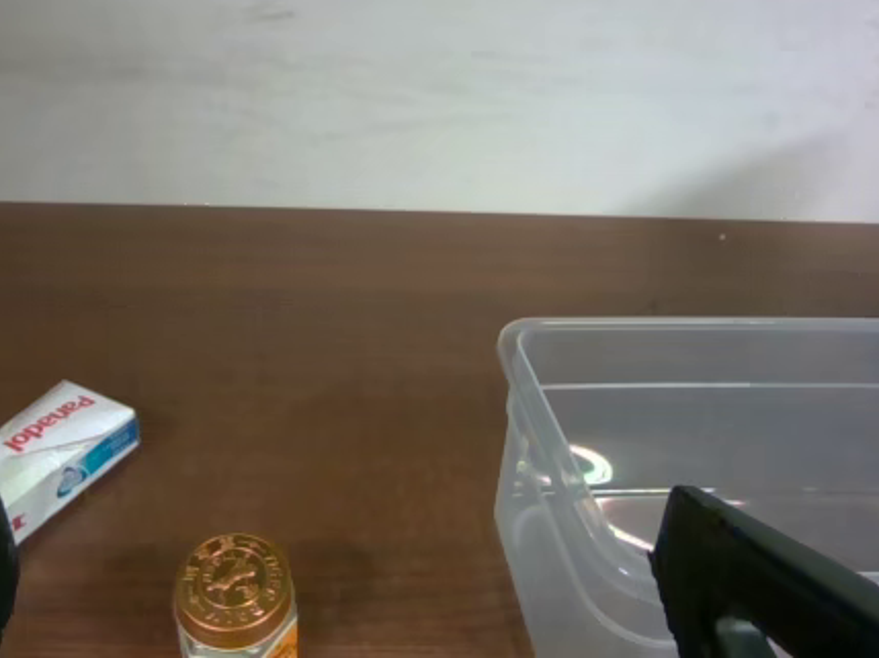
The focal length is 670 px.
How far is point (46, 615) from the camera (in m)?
0.264
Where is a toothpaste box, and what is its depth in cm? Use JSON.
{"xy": [64, 441], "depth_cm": 31.1}
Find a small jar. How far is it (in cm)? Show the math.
Location: (238, 618)
Opposite edges: (175, 595), (294, 595)
Apparent size = 294 - 175 = 119 px
Physical size ≈ 4.0 cm
Depth = focal length * physical size / apparent size = 670 * 4.0 / 119 = 22.5 cm
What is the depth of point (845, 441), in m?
0.320
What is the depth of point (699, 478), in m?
0.329
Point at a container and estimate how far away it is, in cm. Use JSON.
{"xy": [820, 419], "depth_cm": 31.3}
